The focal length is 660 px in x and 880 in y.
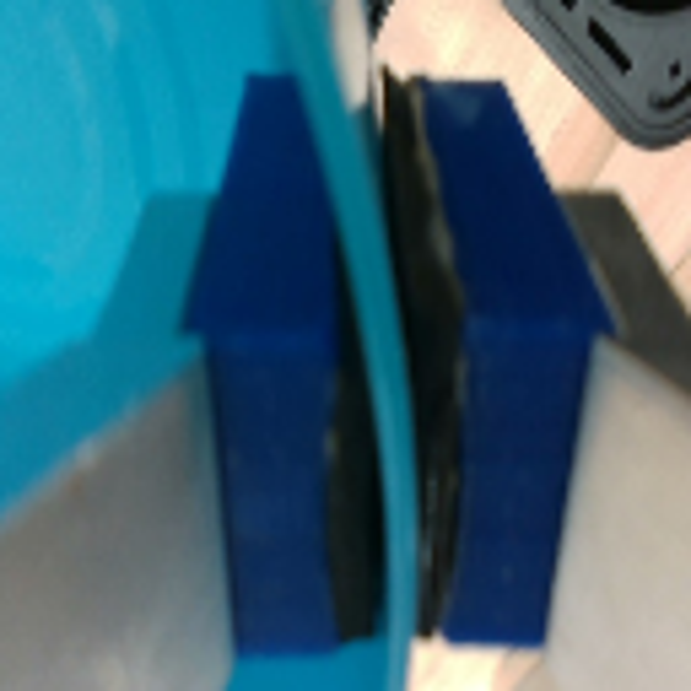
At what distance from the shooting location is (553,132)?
38.5 centimetres

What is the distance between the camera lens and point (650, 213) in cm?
40.9

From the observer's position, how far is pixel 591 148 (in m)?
0.391

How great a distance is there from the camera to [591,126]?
1.268 ft

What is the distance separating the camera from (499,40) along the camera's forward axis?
0.363m

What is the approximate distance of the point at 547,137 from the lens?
0.385 m
